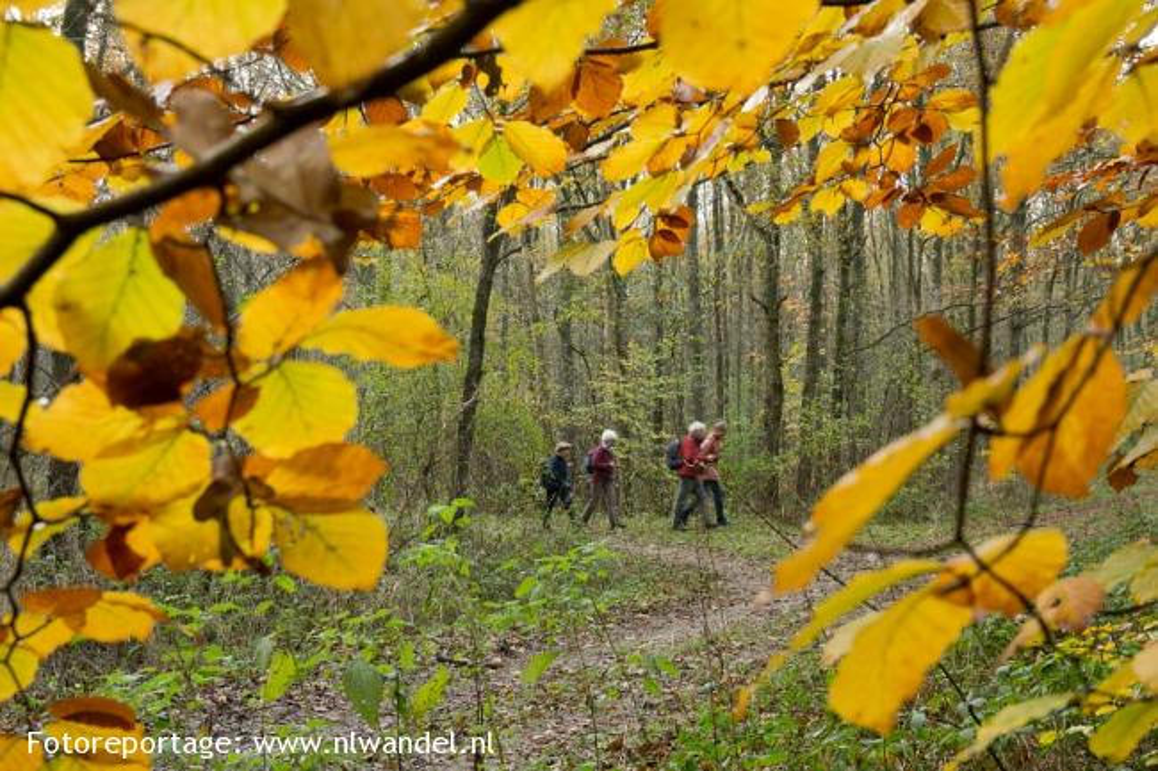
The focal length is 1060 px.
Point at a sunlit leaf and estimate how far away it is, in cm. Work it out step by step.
Pixel: (1064, 419)
Edge pixels: (1028, 481), (1103, 346)
Apparent size = sqrt((1103 - 1028)^2 + (481 - 346)^2) = 154 px
Actual size ≈ 5.2 cm
Depth = focal length * actual size / apparent size = 1060 * 5.2 / 154 = 35.8 cm
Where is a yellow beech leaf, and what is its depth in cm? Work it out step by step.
Pixel: (859, 501)
Edge pixels: (775, 584), (945, 415)
Apparent size = sqrt((945 - 775)^2 + (584 - 415)^2) = 240 px
Actual size ≈ 7.9 cm
Depth = focal length * actual size / apparent size = 1060 * 7.9 / 240 = 34.9 cm
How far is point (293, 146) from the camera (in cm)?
35.7
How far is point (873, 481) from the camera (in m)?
0.349
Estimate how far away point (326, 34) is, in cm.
35.2
